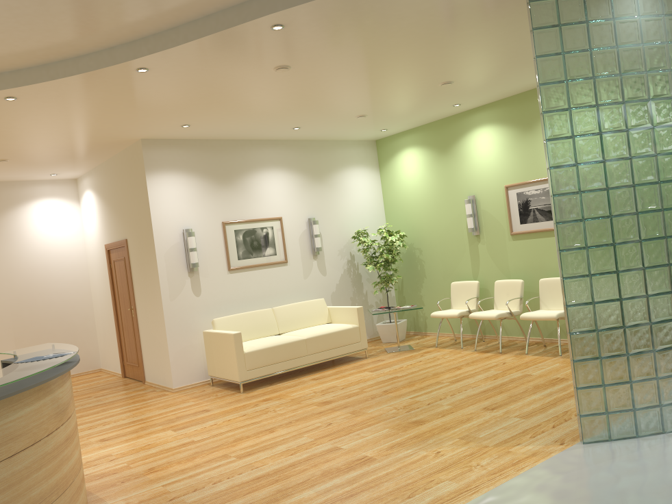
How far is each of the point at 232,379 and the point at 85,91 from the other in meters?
3.75

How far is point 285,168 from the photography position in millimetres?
9273

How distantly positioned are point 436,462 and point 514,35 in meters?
3.82

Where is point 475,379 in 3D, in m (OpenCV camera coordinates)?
(1.52, 1.39, 6.66)

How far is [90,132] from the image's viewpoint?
7.24m

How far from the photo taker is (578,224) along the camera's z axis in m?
4.34

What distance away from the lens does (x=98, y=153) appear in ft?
28.1

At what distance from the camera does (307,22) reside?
182 inches

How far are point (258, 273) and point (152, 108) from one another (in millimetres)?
3104

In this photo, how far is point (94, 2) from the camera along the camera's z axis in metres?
4.16

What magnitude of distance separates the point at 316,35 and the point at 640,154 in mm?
2627

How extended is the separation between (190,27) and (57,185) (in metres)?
6.68

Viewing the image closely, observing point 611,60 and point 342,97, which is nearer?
point 611,60

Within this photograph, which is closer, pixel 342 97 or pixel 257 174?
pixel 342 97

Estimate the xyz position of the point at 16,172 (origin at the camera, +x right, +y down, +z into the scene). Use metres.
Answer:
(-4.82, -1.20, 9.16)

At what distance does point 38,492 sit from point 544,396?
425cm

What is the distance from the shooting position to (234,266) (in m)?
8.63

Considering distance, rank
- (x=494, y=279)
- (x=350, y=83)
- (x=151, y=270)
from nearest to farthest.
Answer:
(x=350, y=83) → (x=151, y=270) → (x=494, y=279)

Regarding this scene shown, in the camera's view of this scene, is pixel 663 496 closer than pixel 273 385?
Yes

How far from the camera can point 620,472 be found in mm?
3812

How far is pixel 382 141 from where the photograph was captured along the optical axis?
33.8ft

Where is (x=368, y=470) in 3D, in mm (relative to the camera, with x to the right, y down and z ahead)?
(233, 1580, 4382)

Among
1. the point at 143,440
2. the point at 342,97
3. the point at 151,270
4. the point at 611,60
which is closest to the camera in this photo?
the point at 611,60
